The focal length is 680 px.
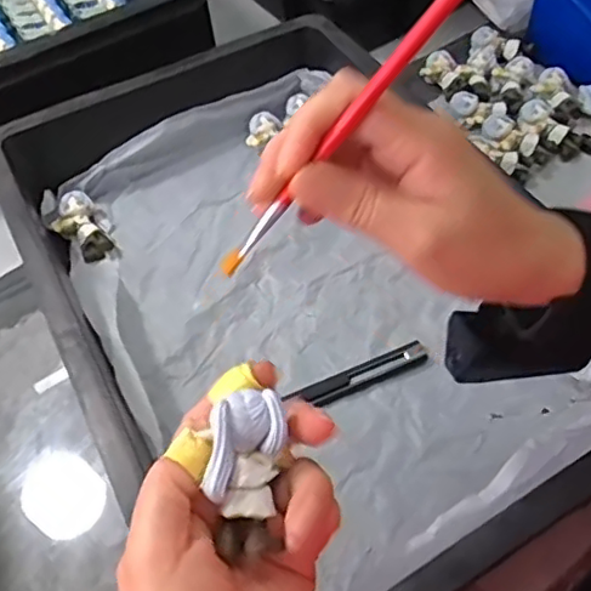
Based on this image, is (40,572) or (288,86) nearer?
(40,572)

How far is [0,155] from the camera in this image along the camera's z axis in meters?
0.509

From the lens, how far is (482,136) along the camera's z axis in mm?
579

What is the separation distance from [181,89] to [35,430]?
303mm

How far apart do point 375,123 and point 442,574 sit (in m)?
0.203

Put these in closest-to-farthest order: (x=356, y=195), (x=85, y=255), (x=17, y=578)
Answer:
(x=356, y=195), (x=17, y=578), (x=85, y=255)

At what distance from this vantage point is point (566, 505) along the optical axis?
1.085 ft

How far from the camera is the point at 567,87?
58.8 centimetres

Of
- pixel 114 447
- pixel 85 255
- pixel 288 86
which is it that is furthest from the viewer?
pixel 288 86

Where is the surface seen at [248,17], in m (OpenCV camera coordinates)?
(-0.054, -0.318, 0.762)

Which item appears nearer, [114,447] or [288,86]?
[114,447]

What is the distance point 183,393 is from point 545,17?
0.460 m

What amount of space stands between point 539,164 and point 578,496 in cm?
32.1

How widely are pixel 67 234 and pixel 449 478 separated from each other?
13.85 inches

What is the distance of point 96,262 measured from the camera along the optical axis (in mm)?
556

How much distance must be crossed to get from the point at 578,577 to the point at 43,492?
332 mm

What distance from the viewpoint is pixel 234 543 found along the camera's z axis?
279 millimetres

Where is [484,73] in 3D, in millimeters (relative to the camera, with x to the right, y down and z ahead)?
(178, -209, 624)

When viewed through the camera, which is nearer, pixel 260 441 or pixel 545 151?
pixel 260 441

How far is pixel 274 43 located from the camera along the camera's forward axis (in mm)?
595

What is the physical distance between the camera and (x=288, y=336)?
0.500m

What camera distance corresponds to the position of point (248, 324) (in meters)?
0.512

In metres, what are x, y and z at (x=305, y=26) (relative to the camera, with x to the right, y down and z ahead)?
(0.008, -0.237, 0.586)
